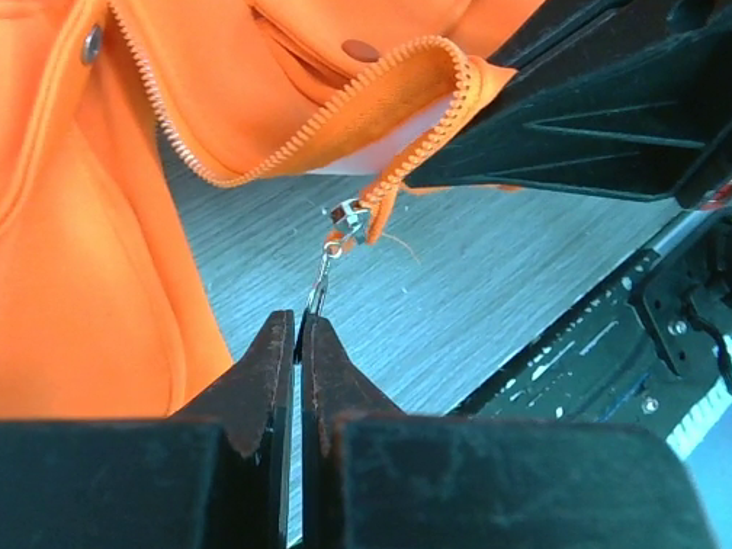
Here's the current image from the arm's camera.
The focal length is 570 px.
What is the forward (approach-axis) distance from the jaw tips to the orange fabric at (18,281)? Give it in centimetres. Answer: roughly 3.5 centimetres
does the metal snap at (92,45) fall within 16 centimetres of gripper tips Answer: yes
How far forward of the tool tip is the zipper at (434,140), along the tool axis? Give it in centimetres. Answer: roughly 3.8 centimetres
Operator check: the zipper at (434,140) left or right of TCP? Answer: right
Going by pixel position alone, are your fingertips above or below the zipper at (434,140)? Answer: below
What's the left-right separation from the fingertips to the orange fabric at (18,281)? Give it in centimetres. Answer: 9.4 centimetres to the left
